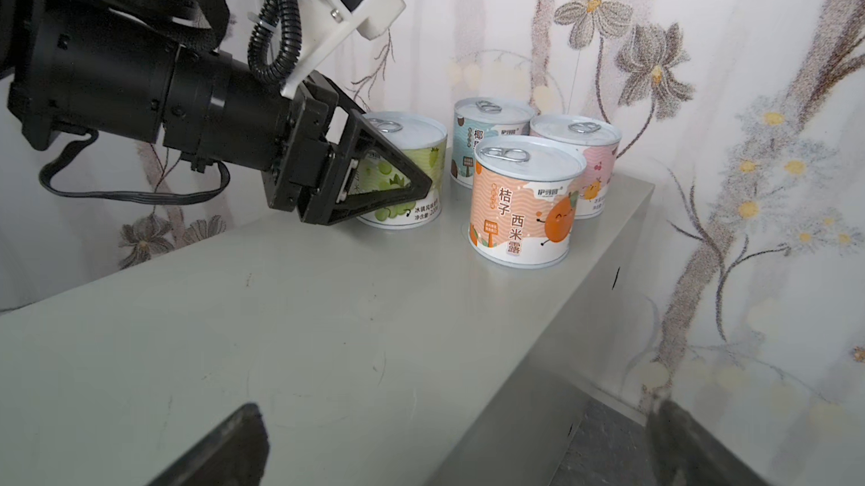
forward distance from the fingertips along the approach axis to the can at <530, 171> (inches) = 6.4
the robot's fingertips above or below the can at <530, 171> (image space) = below
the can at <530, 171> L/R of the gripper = right
